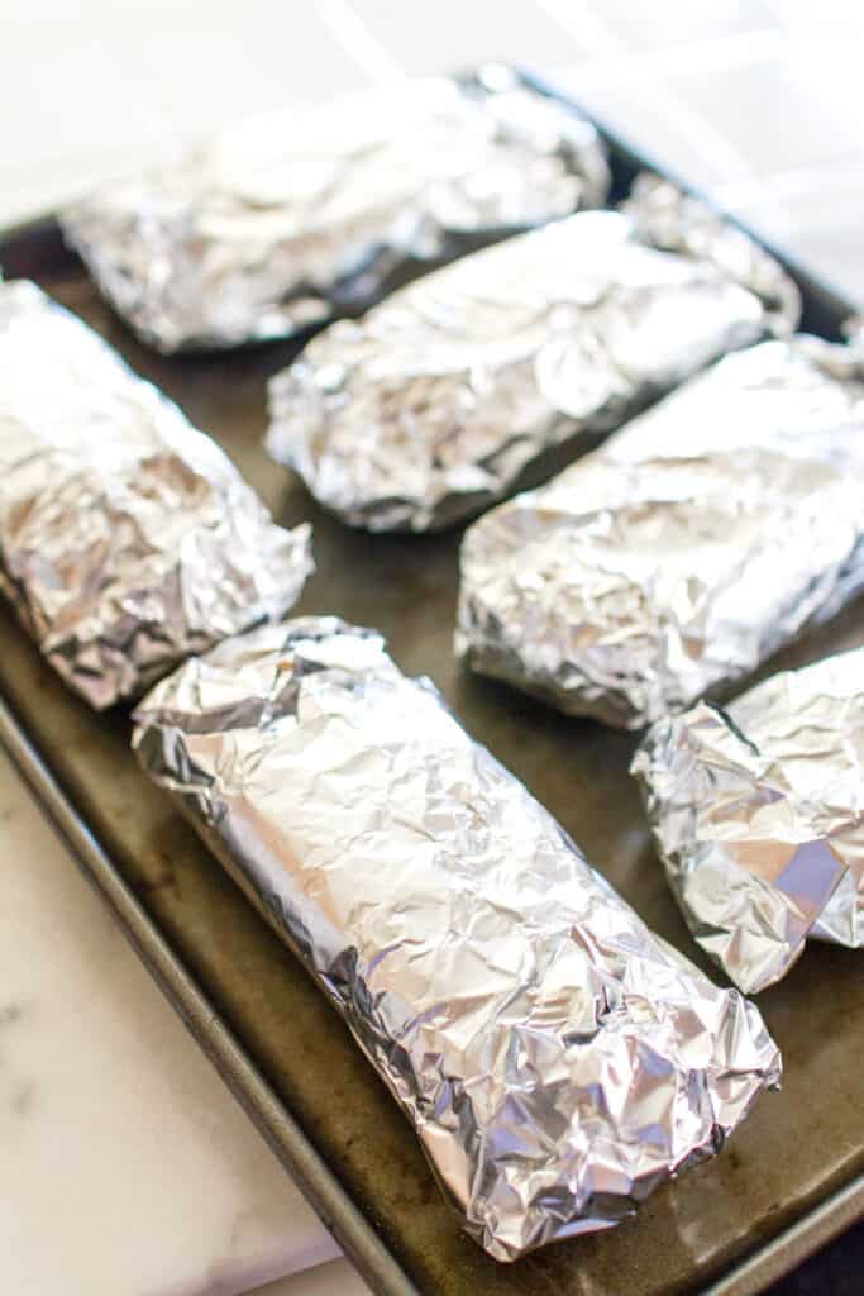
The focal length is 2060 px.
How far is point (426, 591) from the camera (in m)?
0.553
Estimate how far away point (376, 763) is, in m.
0.457
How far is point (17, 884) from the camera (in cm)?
49.2
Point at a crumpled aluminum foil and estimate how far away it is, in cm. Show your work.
Location: (454, 929)
Edges: (211, 654), (667, 1173)
Size in the image = sqrt((667 - 211)^2 + (1173 - 654)^2) = 691 px
Actual size ≈ 14.5 cm
Distance from the camera = focal length * actual size / size in the image = 2060 * 14.5 / 691 = 43.2 cm
